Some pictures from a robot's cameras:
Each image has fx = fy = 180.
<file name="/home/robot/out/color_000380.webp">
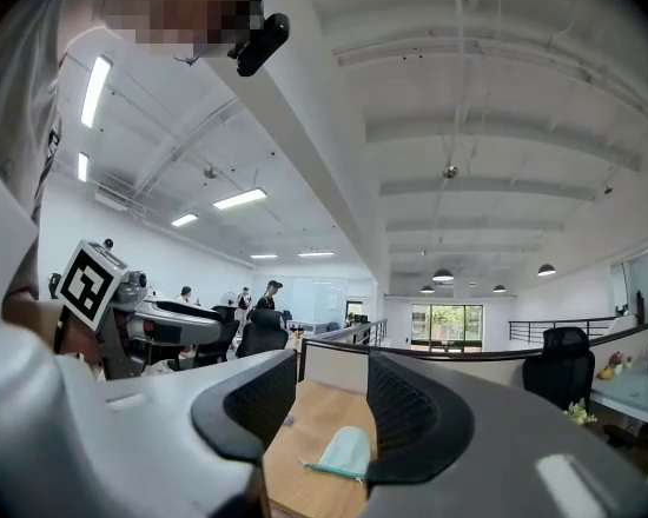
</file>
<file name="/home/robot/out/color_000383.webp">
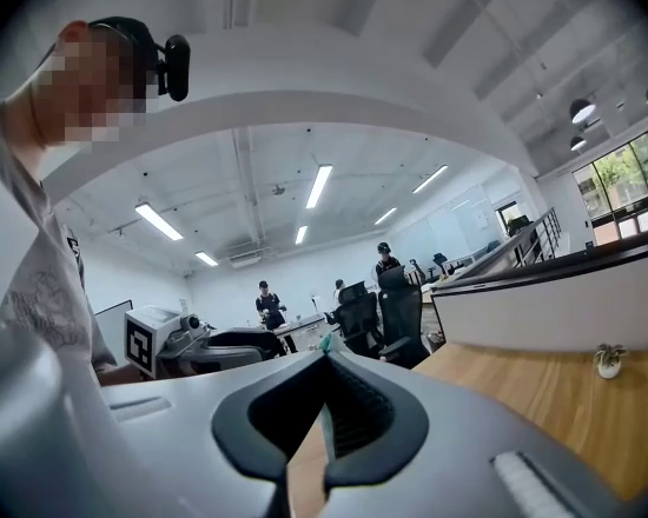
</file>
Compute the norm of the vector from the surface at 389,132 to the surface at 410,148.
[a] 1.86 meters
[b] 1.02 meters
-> b
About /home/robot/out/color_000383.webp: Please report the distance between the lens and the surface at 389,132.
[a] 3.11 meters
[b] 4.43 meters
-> a
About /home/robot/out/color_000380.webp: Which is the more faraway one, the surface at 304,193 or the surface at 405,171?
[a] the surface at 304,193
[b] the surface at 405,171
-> a
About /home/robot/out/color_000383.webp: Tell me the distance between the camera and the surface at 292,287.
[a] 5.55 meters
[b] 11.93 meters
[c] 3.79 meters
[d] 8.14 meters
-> a
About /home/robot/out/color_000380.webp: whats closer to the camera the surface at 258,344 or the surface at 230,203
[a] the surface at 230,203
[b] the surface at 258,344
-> b
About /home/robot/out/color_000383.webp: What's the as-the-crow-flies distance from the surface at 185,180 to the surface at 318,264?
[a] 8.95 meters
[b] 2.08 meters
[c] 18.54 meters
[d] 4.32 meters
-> d
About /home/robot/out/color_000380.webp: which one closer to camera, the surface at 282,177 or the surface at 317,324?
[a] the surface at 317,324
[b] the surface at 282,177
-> b
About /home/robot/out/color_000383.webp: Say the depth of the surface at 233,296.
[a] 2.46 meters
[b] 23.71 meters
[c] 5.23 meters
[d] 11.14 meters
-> c
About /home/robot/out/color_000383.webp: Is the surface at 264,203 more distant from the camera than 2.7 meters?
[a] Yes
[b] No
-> a
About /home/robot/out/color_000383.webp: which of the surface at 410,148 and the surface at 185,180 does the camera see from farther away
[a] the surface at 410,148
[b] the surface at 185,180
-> a
